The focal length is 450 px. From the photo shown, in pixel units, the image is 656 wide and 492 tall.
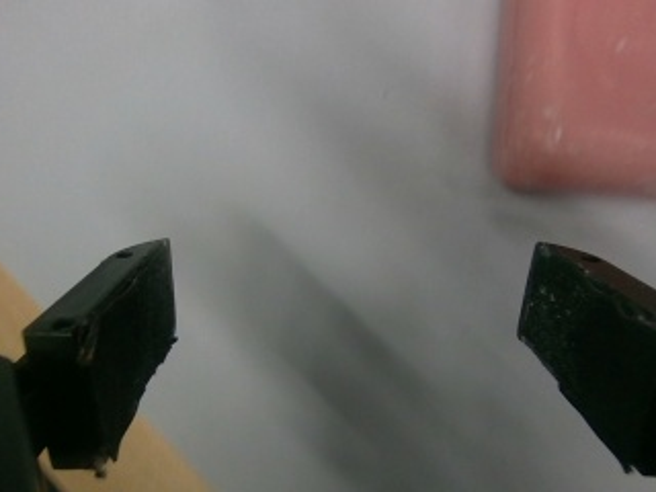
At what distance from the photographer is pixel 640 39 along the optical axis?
113 mm

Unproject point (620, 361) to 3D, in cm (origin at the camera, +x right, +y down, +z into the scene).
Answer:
(4.6, 1.8, 7.2)

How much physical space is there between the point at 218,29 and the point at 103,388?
0.426 feet

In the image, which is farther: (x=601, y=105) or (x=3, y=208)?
(x=3, y=208)

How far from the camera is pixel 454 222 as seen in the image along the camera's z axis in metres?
0.14

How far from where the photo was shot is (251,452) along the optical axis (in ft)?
0.44

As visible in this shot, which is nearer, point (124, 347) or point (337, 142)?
point (124, 347)

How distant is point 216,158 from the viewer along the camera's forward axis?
144 millimetres

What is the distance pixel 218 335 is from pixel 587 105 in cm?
11.9

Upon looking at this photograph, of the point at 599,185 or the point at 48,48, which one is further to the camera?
the point at 48,48

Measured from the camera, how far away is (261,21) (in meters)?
0.15

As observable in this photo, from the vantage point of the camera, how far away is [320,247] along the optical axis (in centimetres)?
14.0

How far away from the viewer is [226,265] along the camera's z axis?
140 mm

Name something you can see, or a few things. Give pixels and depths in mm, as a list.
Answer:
- pink soap bar [618, 97]: 111 mm

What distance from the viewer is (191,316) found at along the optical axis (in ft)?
0.46

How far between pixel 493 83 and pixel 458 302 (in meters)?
0.07

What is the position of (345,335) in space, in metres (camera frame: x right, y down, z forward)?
(0.005, 0.027, 0.137)

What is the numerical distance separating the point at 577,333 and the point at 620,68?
71 millimetres
